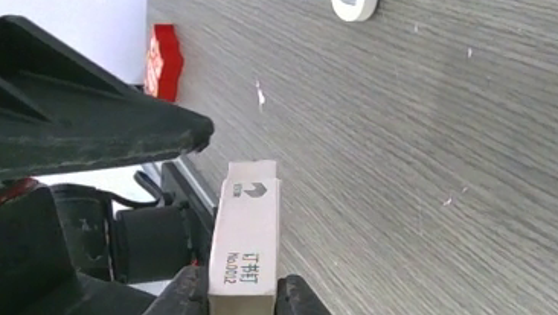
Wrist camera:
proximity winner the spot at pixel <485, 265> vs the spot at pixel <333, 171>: the spot at pixel <485, 265>
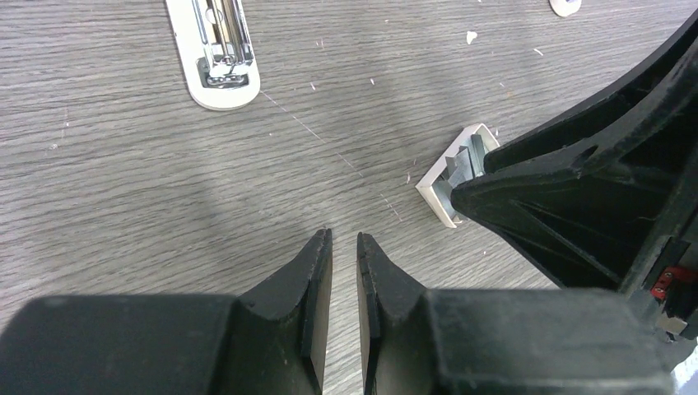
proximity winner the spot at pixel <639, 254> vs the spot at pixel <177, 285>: the spot at pixel <639, 254>
